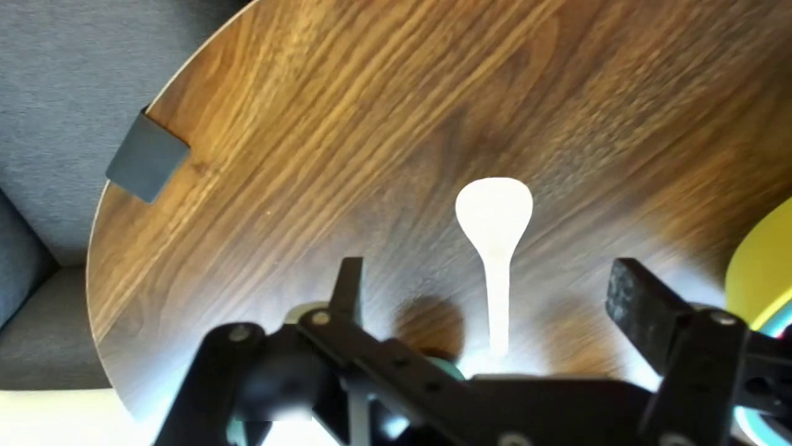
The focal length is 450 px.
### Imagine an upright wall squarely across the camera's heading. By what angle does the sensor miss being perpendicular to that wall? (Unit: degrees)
Around 37°

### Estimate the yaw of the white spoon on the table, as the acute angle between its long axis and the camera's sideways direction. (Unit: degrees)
Around 86°

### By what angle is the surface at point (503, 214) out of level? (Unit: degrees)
Around 4°

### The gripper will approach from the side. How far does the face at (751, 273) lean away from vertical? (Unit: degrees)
Around 18°

